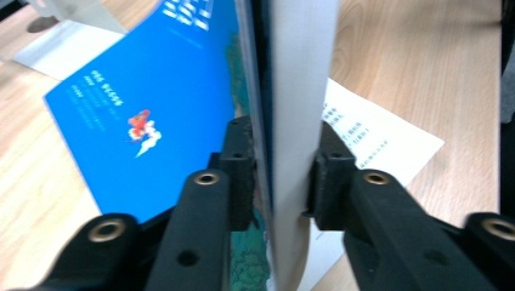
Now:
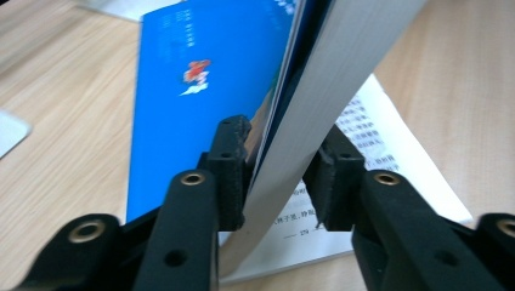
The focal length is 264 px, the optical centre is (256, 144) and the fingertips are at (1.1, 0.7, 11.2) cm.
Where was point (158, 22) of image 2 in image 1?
[69, 94]
